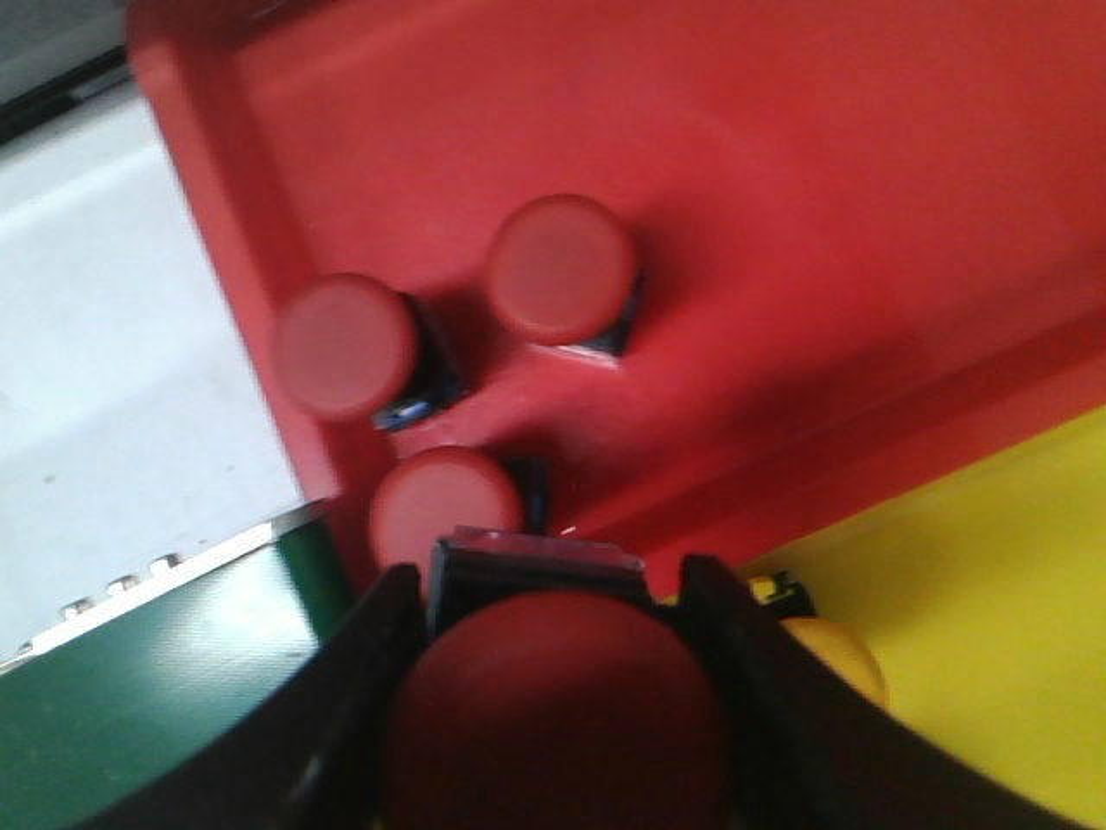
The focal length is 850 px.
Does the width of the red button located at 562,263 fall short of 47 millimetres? yes
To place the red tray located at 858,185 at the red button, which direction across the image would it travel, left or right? left
